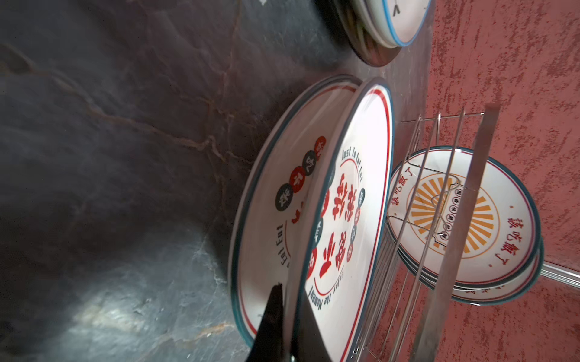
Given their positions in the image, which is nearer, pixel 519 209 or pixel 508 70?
pixel 519 209

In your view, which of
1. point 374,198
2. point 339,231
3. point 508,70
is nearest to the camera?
point 339,231

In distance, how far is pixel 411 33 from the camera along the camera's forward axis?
0.160m

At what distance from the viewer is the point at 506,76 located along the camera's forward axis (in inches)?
15.22

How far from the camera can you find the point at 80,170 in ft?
0.215

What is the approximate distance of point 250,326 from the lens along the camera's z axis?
0.363ft

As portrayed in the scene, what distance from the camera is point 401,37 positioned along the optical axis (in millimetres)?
149

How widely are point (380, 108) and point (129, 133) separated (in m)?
0.149

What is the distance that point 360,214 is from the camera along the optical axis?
204 mm

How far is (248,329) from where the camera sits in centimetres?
10.9

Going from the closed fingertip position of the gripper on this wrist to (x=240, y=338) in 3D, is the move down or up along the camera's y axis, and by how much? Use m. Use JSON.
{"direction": "down", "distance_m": 0.056}

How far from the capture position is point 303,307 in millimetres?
77

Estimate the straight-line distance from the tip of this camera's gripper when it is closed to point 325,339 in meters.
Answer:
0.095

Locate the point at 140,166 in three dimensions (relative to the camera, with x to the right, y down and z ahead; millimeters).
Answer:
(-56, -5, 78)

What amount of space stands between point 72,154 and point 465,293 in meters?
0.376

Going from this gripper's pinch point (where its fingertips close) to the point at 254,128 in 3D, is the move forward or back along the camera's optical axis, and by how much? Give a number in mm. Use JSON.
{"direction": "forward", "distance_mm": 20}

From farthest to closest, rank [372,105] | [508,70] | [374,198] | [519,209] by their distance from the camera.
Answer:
[508,70], [519,209], [374,198], [372,105]

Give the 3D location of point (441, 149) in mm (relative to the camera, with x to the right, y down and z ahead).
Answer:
(230, -42, 305)

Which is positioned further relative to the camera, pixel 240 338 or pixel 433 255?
pixel 433 255

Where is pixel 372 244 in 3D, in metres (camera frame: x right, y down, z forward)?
(0.091, 0.065, 0.220)

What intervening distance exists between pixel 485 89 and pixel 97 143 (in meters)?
0.609

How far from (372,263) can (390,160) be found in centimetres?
10.5

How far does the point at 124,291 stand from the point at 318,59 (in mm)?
163

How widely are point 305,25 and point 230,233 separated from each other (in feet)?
0.418

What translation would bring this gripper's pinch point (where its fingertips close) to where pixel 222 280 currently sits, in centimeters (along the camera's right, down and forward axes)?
(-3.8, 0.5, 2.7)

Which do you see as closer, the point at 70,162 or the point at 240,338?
the point at 70,162

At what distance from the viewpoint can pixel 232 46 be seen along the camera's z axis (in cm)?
9.5
